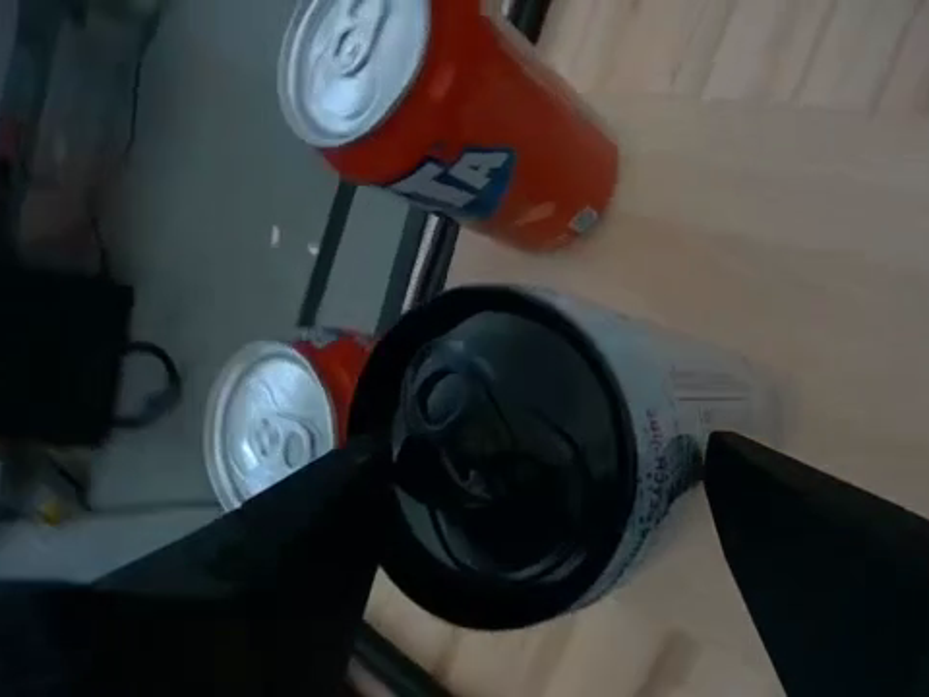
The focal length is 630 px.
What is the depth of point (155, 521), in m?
1.928
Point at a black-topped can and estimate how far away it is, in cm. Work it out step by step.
Pixel: (546, 405)
Endpoints: (417, 310), (646, 552)
Span in the image = √((646 - 417)² + (552 - 310)²) = 333 px
Real span ≈ 5.2 cm
Depth = focal length × real span / span in the image = 630 × 5.2 / 333 = 9.8 cm
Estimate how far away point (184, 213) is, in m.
1.966
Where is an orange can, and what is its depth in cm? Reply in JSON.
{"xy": [440, 115], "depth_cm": 16.5}
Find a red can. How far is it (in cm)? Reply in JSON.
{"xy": [285, 386], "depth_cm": 17.5}
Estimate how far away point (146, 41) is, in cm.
216.0
